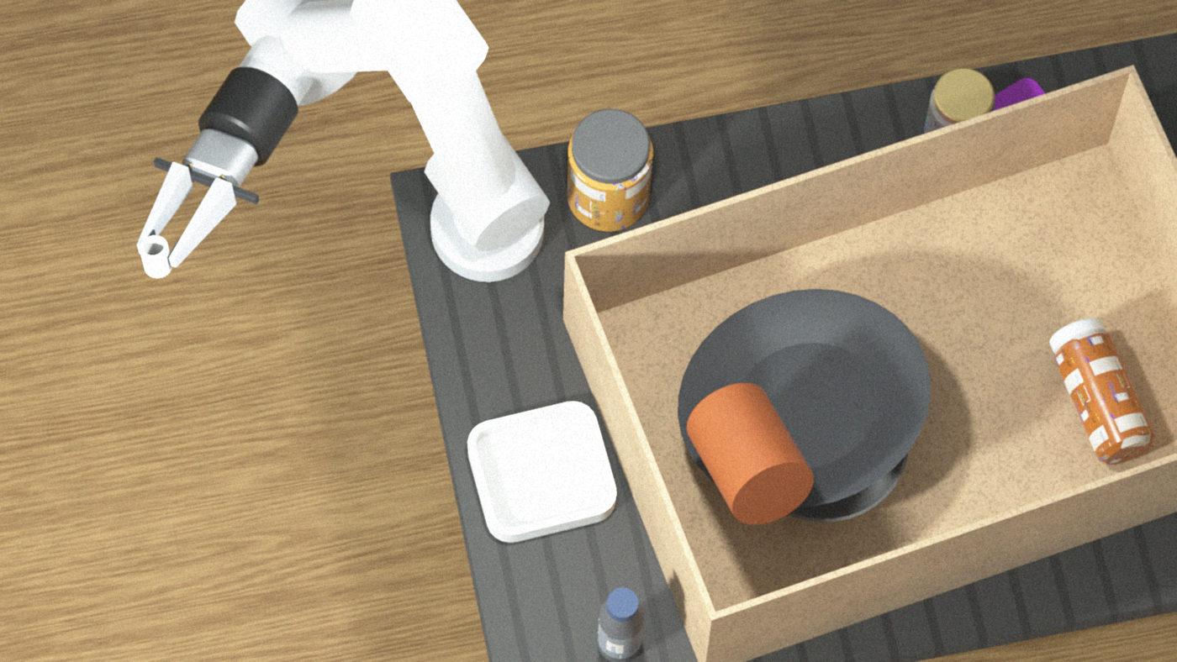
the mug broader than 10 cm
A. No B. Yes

A.

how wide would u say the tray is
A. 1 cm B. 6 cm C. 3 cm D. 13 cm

D.

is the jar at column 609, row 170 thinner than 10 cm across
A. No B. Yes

B.

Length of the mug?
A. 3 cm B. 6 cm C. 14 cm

C.

